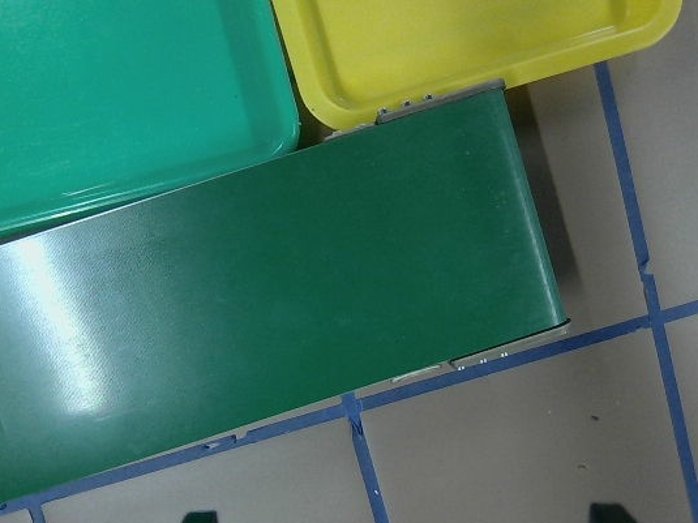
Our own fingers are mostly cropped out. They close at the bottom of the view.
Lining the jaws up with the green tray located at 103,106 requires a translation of 7.3 in to the left and 6.4 in up.
